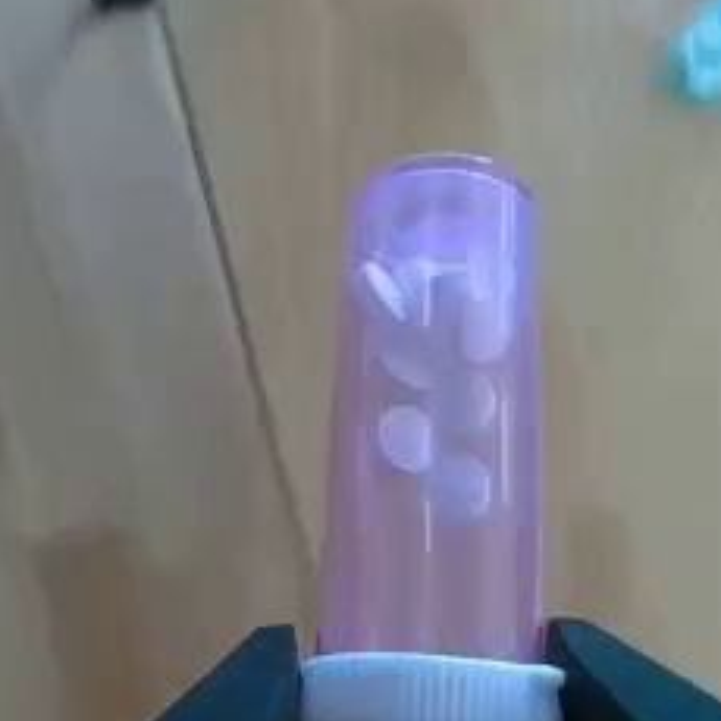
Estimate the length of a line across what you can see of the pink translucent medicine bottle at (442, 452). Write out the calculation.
True size ≈ 2.3 cm
Opposite edges: (330, 452), (537, 452)
Size in pixels = 537 − 330 = 207 px
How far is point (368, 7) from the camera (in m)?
0.273
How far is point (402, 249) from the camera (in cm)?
12.4
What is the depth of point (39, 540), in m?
0.377
